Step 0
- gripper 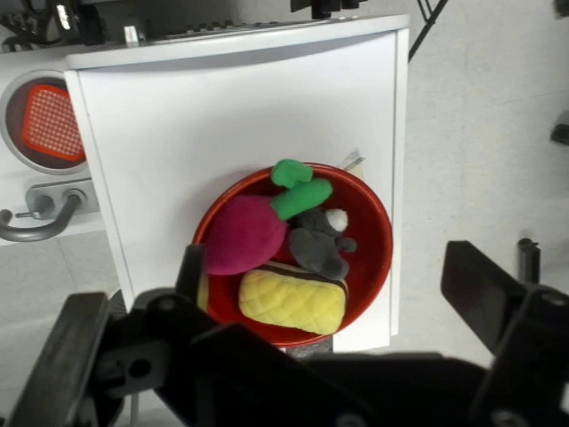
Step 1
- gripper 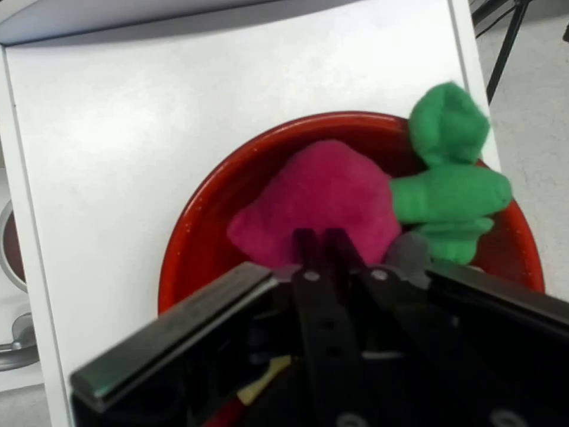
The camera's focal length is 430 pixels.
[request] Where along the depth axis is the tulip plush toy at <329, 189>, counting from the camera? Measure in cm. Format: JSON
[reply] {"value_cm": 17.6}
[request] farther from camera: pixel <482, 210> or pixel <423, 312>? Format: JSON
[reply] {"value": "pixel <482, 210>"}
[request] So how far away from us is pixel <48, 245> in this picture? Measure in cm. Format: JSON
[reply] {"value_cm": 21.6}
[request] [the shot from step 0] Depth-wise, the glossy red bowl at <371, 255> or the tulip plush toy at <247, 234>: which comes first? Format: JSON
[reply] {"value": "tulip plush toy"}
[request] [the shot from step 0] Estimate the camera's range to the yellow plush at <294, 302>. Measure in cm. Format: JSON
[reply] {"value_cm": 33.6}
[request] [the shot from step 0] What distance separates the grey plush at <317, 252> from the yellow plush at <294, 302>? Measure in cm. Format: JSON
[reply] {"value_cm": 4.3}
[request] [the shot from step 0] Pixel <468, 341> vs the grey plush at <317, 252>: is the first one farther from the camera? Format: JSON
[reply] {"value": true}
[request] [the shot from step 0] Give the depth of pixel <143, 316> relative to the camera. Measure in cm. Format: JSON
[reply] {"value_cm": 10.9}
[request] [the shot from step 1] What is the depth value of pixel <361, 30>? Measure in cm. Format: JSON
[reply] {"value_cm": 23.9}
